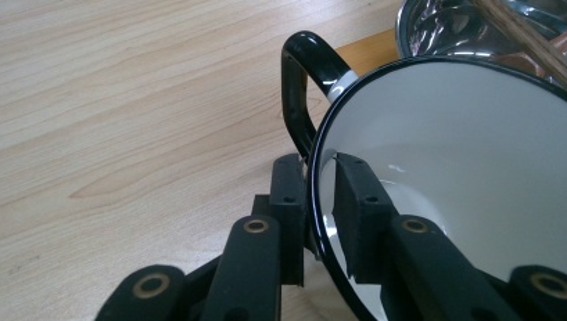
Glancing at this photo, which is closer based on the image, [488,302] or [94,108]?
[488,302]

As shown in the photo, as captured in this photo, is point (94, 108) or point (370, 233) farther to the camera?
point (94, 108)

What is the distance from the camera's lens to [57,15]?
8.77 inches

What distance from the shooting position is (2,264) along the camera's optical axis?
15.2 cm

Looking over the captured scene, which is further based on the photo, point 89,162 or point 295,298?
point 89,162

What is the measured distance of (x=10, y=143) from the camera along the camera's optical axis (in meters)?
0.179

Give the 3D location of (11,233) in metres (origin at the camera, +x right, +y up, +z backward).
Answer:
(-0.142, -0.038, -0.158)

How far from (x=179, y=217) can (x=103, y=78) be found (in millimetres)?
114

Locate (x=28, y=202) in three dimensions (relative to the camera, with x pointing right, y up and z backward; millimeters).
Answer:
(-139, -23, -165)

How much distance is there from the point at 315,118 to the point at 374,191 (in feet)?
0.389

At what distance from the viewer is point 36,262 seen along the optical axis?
153 millimetres

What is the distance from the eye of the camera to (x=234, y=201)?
0.169 metres

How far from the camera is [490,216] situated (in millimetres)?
134

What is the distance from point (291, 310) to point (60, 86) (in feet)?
0.657

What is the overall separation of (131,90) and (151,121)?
0.096ft

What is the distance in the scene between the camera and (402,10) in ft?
0.542

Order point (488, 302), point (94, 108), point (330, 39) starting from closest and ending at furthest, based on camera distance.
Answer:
point (488, 302) → point (94, 108) → point (330, 39)

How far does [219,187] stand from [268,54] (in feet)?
0.338

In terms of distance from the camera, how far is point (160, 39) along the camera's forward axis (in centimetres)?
21.7

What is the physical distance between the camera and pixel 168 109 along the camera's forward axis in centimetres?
19.2

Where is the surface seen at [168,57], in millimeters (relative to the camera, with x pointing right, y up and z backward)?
(-80, 72, -210)

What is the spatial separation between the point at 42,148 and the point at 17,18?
0.116m

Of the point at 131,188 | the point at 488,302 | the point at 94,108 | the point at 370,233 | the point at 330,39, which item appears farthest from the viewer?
the point at 330,39
